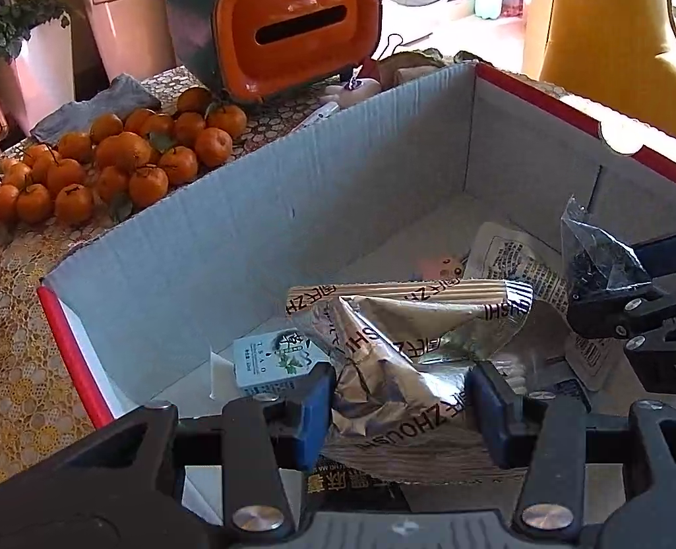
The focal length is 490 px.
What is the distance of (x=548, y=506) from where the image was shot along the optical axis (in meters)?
0.06

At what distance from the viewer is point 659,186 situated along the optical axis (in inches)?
8.54

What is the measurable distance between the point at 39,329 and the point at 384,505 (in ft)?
0.86

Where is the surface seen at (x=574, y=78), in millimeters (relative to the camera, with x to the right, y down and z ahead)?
(318, -270, 583)

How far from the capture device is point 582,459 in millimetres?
70

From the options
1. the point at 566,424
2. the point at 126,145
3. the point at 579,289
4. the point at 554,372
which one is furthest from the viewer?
the point at 126,145

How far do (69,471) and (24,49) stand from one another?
4.990 feet

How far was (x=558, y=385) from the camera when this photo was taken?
0.752 feet

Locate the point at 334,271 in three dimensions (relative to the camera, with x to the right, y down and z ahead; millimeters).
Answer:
(-2, -2, 310)

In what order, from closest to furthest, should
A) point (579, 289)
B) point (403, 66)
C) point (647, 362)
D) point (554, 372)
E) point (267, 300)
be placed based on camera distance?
point (647, 362) < point (579, 289) < point (554, 372) < point (267, 300) < point (403, 66)

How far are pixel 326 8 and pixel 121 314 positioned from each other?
0.35 metres

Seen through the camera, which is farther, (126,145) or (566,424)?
(126,145)

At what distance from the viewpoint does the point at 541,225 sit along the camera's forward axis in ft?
1.01

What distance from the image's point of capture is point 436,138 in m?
0.30

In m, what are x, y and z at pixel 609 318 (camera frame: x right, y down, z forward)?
(0.104, 0.018, 0.170)

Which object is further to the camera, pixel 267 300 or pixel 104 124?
pixel 104 124

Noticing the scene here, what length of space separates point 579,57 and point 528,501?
0.66 meters

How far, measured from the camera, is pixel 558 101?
24.5 cm

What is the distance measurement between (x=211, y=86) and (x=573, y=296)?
378 millimetres

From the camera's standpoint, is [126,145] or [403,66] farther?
[403,66]

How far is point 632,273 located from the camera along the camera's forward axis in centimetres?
18.2

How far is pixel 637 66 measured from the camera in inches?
19.87

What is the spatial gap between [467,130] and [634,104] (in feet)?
1.27
